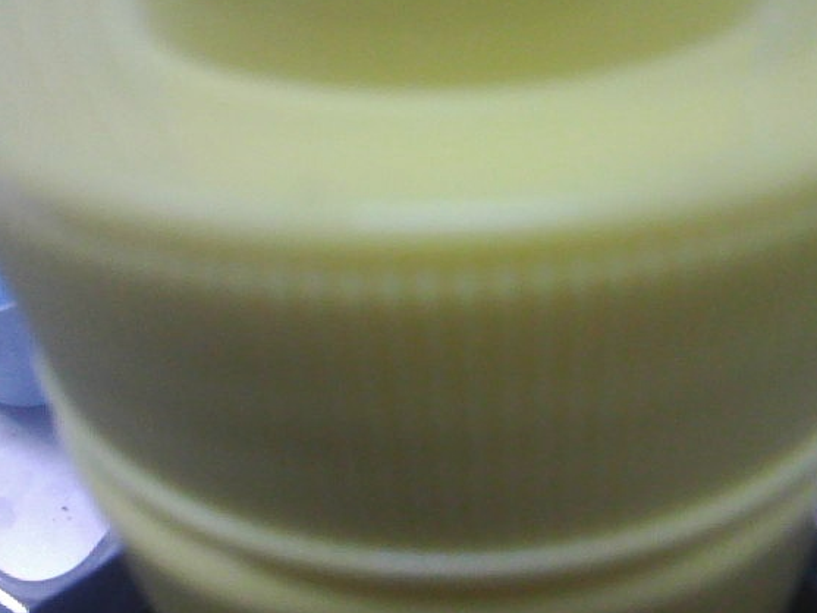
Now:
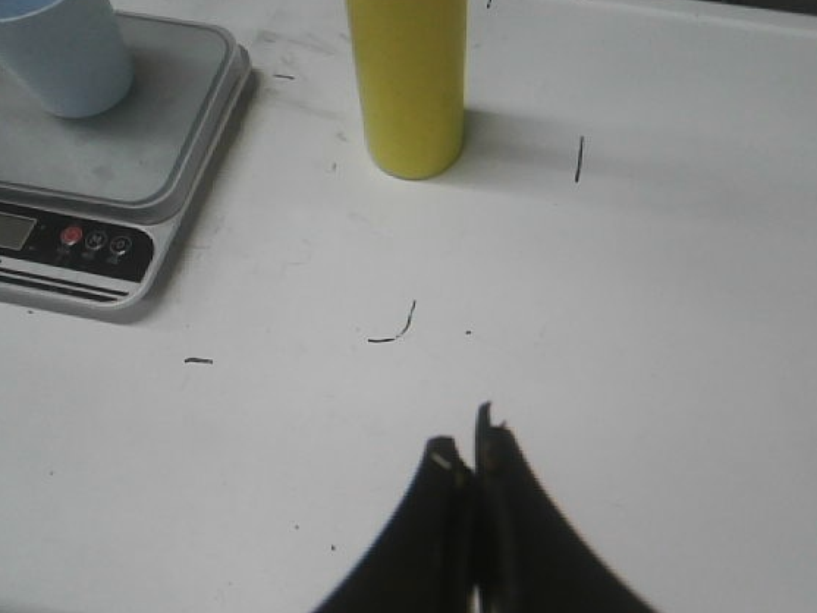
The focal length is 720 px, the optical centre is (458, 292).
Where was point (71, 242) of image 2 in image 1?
out of view
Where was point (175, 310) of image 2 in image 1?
out of view
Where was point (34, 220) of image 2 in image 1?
out of view
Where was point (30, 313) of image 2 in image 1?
out of view
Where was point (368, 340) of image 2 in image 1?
out of view
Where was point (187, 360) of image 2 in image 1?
out of view
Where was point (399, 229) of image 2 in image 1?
out of view
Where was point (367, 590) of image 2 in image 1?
on the gripper
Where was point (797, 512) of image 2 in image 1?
out of view
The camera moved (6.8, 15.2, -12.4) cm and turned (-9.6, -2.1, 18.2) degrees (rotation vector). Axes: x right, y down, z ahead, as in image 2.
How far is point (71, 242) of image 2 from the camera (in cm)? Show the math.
Match in image 1: out of view, so can't triangulate
Depth by eye ≈ 40.6 cm
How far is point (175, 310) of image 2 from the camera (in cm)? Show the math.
Match in image 1: out of view, so can't triangulate
Depth by eye ≈ 41.1 cm
